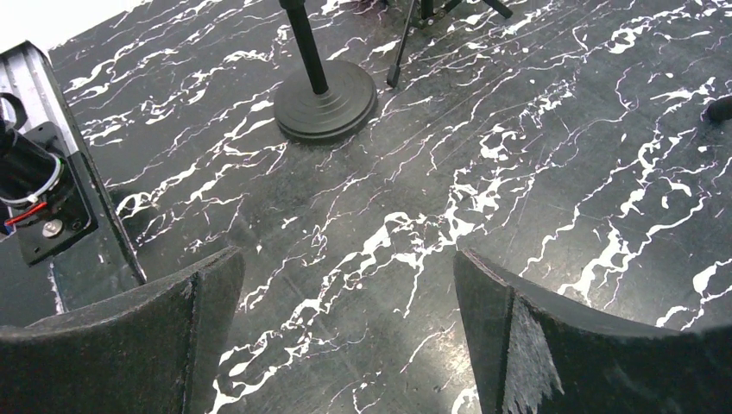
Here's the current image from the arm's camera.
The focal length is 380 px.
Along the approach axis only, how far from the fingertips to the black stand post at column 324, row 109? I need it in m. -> About 0.237 m along the axis.
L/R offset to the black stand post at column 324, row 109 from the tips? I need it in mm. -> Maybe 32 mm to the left.
